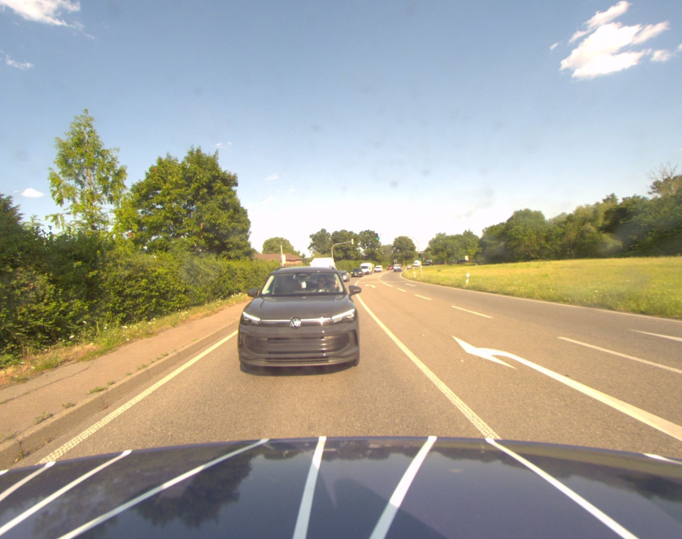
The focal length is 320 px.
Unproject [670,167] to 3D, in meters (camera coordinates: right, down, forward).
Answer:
(67.76, -20.99, 71.80)

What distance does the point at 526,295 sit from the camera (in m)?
15.4

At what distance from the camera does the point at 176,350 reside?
639cm

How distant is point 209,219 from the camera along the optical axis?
20152 millimetres

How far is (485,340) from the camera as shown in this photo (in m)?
7.23

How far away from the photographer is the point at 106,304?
7188 millimetres

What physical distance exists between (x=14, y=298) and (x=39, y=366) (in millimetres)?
1412

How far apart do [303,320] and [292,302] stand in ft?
3.53

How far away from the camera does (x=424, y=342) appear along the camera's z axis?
7.24m

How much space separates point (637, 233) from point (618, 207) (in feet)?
21.1

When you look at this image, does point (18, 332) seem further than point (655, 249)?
No

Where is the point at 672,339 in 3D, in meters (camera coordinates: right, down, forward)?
(6.65, 1.41, 6.95)

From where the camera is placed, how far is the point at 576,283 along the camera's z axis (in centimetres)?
1836

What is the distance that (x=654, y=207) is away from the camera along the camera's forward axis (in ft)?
213

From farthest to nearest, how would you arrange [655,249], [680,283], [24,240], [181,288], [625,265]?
1. [655,249]
2. [625,265]
3. [680,283]
4. [181,288]
5. [24,240]

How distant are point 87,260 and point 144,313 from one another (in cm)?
269

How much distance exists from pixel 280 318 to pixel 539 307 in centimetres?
1137

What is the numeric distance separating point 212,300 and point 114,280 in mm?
7087

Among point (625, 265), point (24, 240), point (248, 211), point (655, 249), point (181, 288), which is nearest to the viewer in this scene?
point (24, 240)

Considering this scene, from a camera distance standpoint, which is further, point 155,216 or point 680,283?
point 155,216

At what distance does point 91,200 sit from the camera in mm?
13695

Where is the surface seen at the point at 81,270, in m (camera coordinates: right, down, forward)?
(-5.55, 0.03, 6.62)

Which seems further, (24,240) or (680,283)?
(680,283)
